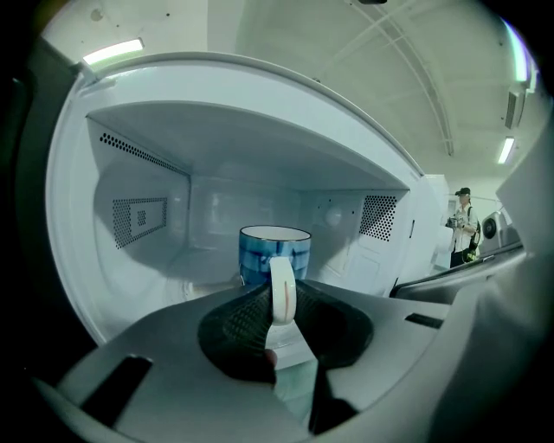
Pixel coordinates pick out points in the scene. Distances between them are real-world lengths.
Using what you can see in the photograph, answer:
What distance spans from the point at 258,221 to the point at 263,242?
0.701ft

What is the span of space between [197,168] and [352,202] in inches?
10.16

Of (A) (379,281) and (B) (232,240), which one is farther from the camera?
(B) (232,240)

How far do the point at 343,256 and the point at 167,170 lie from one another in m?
0.315

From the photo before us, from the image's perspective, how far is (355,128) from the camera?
2.80 inches

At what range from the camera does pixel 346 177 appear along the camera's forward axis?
13.4cm

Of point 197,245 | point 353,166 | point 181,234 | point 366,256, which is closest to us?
point 353,166

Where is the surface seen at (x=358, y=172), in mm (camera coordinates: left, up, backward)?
(-76, 44, -109)

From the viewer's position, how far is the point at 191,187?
0.254 meters

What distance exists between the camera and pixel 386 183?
11.6cm

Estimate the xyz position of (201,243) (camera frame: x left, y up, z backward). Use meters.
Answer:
(0.187, -0.060, -0.288)

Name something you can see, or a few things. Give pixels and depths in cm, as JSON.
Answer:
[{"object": "cup", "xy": [257, 255], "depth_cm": 11.3}]

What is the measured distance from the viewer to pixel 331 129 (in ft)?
0.218

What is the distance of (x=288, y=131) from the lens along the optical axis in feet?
0.218

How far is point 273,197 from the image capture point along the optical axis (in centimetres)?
31.9

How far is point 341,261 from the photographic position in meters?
0.199

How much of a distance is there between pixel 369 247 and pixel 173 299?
26.8 centimetres

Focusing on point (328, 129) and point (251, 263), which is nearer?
point (328, 129)
